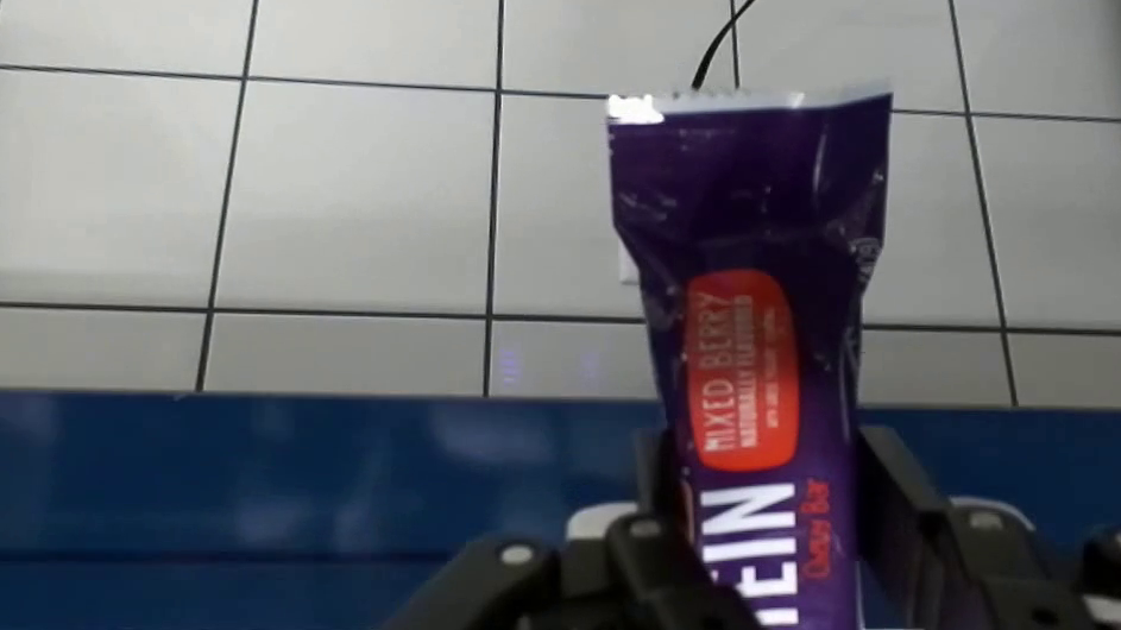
the on-screen vertical direction for getting the purple mixed-berry chewy bar to the red label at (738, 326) is down
To reach the horizontal middle of the picture, the purple mixed-berry chewy bar must slide left.
